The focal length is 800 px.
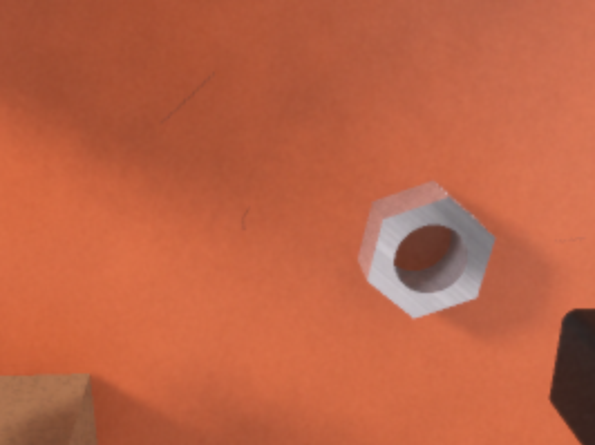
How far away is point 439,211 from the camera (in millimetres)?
134

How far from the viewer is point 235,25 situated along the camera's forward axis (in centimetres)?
13.1

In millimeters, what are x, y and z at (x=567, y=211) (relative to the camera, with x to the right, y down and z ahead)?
(47, -2, 147)

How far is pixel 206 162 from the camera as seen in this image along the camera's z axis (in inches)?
5.44

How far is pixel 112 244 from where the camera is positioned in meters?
0.141

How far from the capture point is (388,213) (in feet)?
0.444

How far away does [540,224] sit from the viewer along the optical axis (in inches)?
5.82

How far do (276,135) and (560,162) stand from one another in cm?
5.0

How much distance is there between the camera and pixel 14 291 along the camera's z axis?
14.2 centimetres

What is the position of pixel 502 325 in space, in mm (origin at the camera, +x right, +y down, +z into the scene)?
(38, 19, 154)

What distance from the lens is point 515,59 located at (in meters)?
0.138
